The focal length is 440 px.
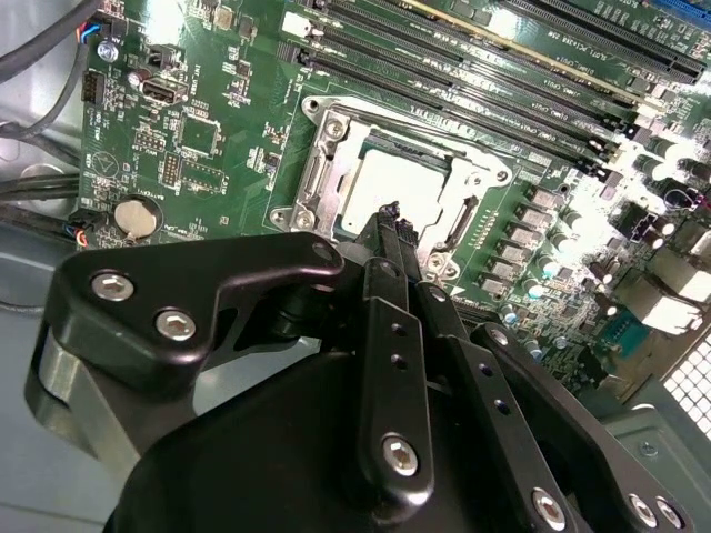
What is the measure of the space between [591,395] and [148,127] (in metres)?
0.280

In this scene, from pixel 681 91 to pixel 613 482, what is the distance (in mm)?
186

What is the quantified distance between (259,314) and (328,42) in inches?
4.91

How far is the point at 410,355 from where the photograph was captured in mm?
87

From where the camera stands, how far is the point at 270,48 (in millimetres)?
182

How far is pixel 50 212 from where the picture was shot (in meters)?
0.236

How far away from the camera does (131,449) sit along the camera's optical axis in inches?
2.43

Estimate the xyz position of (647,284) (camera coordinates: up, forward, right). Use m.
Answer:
(-0.010, 0.220, 0.148)

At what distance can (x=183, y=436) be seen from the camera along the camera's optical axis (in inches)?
2.37

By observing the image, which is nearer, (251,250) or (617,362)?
(251,250)

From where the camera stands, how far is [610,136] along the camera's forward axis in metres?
0.192

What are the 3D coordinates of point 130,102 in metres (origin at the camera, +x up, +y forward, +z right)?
(0.072, 0.193, -0.099)

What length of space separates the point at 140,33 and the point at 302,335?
0.501 feet

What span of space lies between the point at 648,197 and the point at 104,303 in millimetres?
238

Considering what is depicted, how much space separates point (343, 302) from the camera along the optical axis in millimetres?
113

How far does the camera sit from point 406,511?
60mm

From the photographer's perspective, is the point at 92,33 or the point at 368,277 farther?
the point at 92,33

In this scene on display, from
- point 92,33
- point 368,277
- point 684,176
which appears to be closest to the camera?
point 368,277

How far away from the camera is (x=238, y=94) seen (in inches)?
7.53

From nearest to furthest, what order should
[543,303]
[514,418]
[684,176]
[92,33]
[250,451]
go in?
[250,451], [514,418], [92,33], [684,176], [543,303]

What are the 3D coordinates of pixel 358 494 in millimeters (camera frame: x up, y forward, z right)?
(-32, 61, 1)

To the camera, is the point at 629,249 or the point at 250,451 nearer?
the point at 250,451

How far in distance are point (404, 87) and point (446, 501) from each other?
163 millimetres
